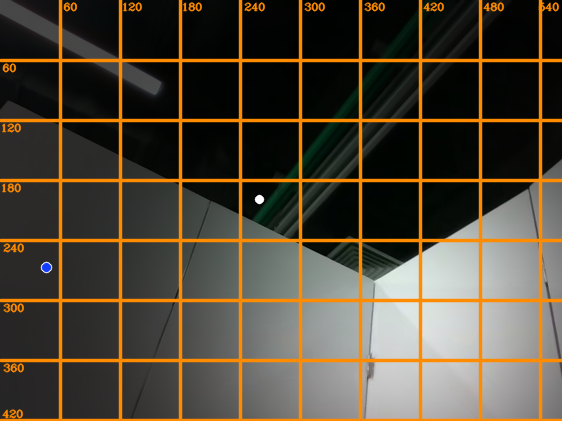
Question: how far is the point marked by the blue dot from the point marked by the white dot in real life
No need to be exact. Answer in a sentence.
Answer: The straight-line distance between the point marked by the white dot and the point marked by the blue dot is 2.3 meters.

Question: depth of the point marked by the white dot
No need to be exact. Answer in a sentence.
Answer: Looking through the camera, the point marked by the white dot is about 3.1 meters away.

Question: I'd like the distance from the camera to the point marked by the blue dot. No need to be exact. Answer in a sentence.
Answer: The depth of the point marked by the blue dot is 0.8 meters.

